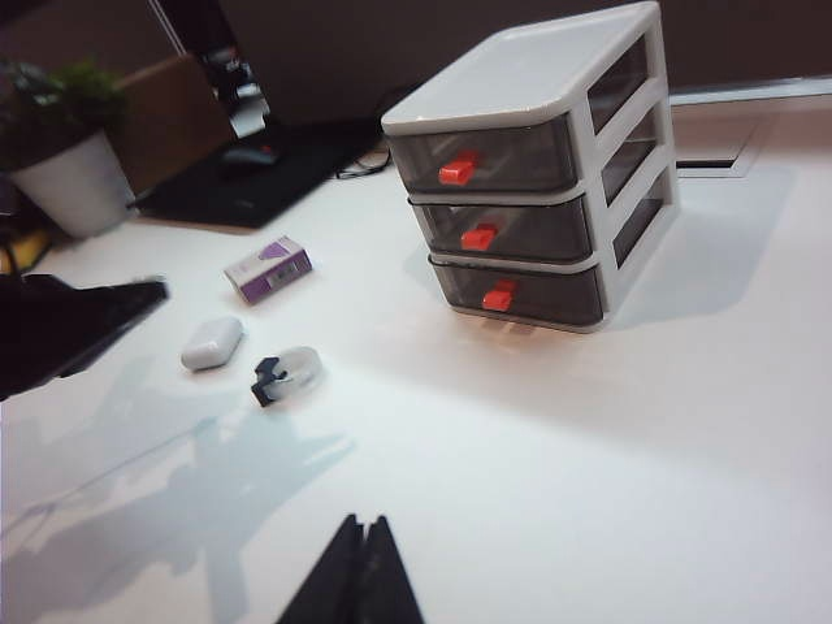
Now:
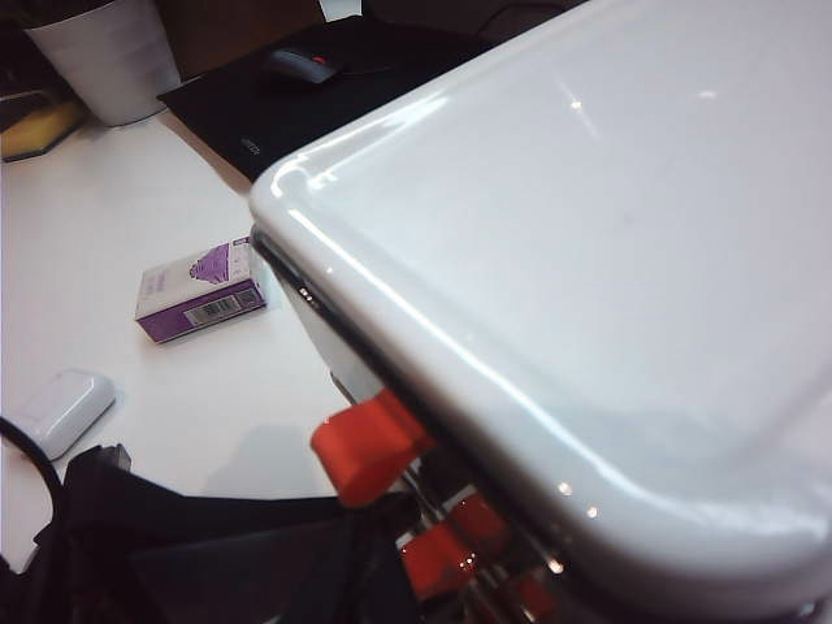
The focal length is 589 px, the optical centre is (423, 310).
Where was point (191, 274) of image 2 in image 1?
[261, 258]
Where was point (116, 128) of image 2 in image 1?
[91, 237]
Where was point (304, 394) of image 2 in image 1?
[367, 287]
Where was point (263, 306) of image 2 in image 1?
[310, 269]
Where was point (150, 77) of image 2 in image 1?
[115, 195]
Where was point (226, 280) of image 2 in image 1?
[288, 253]
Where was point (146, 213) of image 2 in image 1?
[175, 266]
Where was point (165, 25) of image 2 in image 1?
[115, 157]
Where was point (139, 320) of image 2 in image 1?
[241, 288]
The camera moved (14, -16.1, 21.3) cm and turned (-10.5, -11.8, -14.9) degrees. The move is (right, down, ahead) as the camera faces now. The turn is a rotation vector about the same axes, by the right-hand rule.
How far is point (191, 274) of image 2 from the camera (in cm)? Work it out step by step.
Same point in image 1: (261, 258)
Lens distortion: small
Corrected for the turn = (261, 258) rotated by (10.5, 11.8, 14.9) degrees = (414, 125)
Shift in x = 414 - 191 = 223 px
Pixels from centre = 414 - 423 = -9 px
Depth = (focal length · move right - pixels from centre · move ahead) / shift = (589 · 14 - (-9) · 21.3) / 223 = (8246 - (-191.7)) / 223 = 8437.7 / 223 = 37.8 cm
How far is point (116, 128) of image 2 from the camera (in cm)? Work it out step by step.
Same point in image 1: (91, 237)
Lens distortion: small
Corrected for the turn = (91, 237) rotated by (10.5, 11.8, 14.9) degrees = (264, 69)
Shift in x = 264 - 116 = 148 px
Pixels from centre = 264 - 423 = -159 px
Depth = (focal length · move right - pixels from centre · move ahead) / shift = (589 · 14 - (-159) · 21.3) / 148 = (8246 - (-3386.7)) / 148 = 11632.7 / 148 = 78.6 cm
